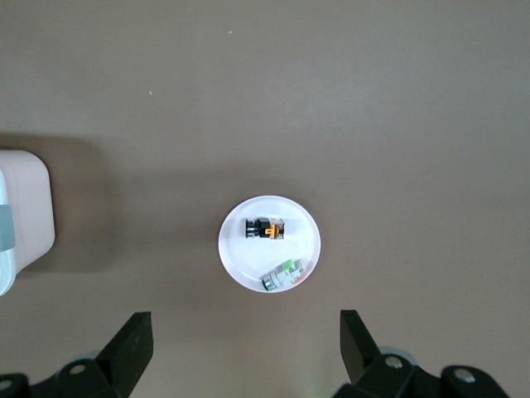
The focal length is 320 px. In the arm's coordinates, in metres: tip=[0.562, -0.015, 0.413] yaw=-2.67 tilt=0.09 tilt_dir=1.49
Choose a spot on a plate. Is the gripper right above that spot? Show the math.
Plate: pixel (249, 259)
Spot straight below the gripper: (269, 188)
Gap right in the image ≈ -0.038 m
Gap up in the image ≈ -0.132 m
Image right, in the arm's axes = (cos(yaw), sin(yaw)) = (cos(-2.67), sin(-2.67)) = (-0.891, -0.454)
Image up, in the arm's axes = (-sin(yaw), cos(yaw)) = (0.454, -0.891)
Move = gap right · image right + gap up · image up = -0.038 · (-0.891, -0.454) + (-0.132) · (0.454, -0.891) = (-0.026, 0.135) m
Target = tip + move = (0.562, -0.015) + (-0.026, 0.135) = (0.536, 0.120) m
Length of the move = √((-0.026)² + 0.135²) = 0.137 m
Lined up (within 0.02 m)? 0.137 ≥ 0.02, so no
